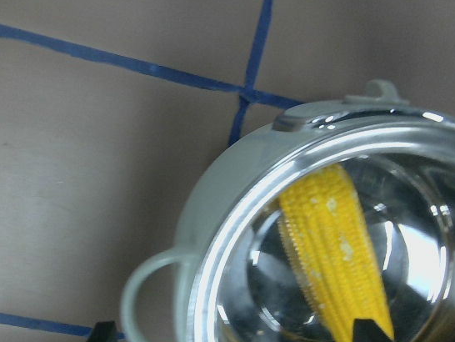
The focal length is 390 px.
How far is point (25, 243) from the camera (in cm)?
35.7
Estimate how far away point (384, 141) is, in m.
0.23
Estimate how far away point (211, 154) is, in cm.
34.5
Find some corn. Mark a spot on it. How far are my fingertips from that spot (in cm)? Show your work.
Where the fingertips would meet: at (231, 329), depth ≈ 16.0 cm
Corn: at (322, 227), depth ≈ 27.6 cm
Ahead = object depth − fingertip depth = 27.6 − 16.0 = 11.6 cm
Right of the fingertips ≈ 7.4 cm
Down from the fingertips ≈ -3.1 cm
Straight-line distance = √(ahead² + right² + down²) = √(11.6² + 7.4² + (-3.1)²) = 14.1 cm
